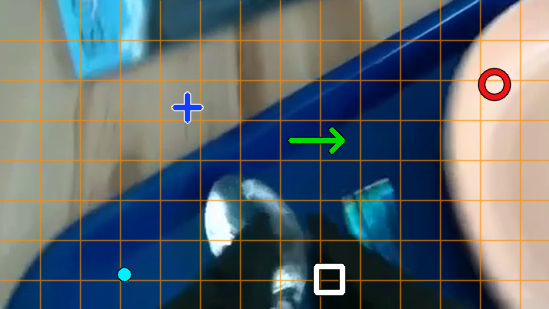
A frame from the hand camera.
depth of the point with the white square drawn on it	82 millimeters
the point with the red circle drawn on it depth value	220 millimeters
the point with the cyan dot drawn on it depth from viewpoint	202 millimeters
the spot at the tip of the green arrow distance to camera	232 millimeters
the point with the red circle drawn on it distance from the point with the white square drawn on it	180 millimeters
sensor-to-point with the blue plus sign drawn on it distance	249 millimeters
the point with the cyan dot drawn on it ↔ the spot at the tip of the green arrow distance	130 millimeters
